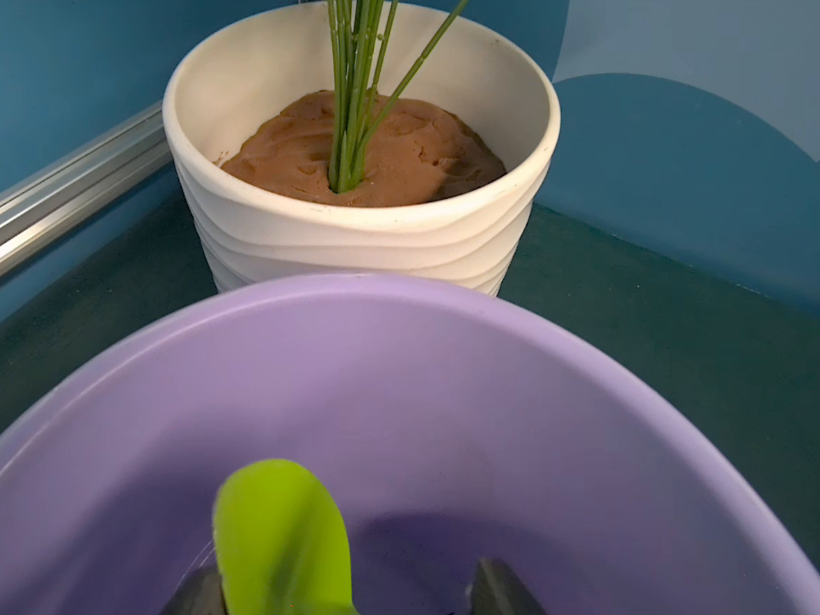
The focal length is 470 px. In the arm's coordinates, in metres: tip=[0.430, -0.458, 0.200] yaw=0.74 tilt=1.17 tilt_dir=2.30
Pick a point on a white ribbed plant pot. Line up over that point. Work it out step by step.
White ribbed plant pot: pixel (265, 61)
Where the gripper would land: (351, 587)
Gap right in the image: about -0.051 m
Gap up in the image: about 0.269 m
Image right, in the arm's axes = (cos(yaw), sin(yaw)) = (cos(0.74), sin(0.74)) = (0.738, 0.674)
Image up, in the arm's axes = (-sin(yaw), cos(yaw)) = (-0.674, 0.738)
Move = gap right * image right + gap up * image up = -0.051 * (0.738, 0.674) + 0.269 * (-0.674, 0.738) = (-0.219, 0.164) m
Target = tip + move = (0.430, -0.458) + (-0.219, 0.164) = (0.211, -0.294) m
Distance to move = sqrt((-0.219)^2 + 0.164^2) = 0.274 m
Lined up already (within 0.02 m)? 0.274 >= 0.02, so no
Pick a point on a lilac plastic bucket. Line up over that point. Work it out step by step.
Lilac plastic bucket: pixel (483, 440)
Where the gripper would land: (351, 587)
Gap right in the image: about 0.049 m
Gap up in the image: about 0.052 m
Image right, in the arm's axes = (cos(yaw), sin(yaw)) = (cos(0.74), sin(0.74)) = (0.738, 0.674)
Image up, in the arm's axes = (-sin(yaw), cos(yaw)) = (-0.674, 0.738)
Move = gap right * image right + gap up * image up = 0.049 * (0.738, 0.674) + 0.052 * (-0.674, 0.738) = (0.001, 0.071) m
Target = tip + move = (0.430, -0.458) + (0.001, 0.071) = (0.431, -0.387) m
Distance to move = sqrt(0.001^2 + 0.071^2) = 0.071 m
Lined up already (within 0.02 m)? 0.071 >= 0.02, so no
